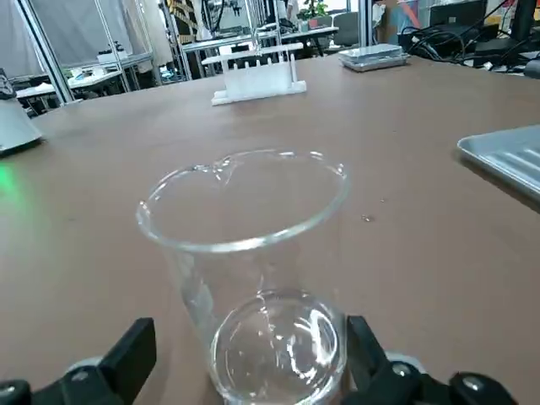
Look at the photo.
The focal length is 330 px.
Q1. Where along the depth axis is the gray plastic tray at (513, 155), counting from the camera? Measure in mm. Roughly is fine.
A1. Roughly 312 mm

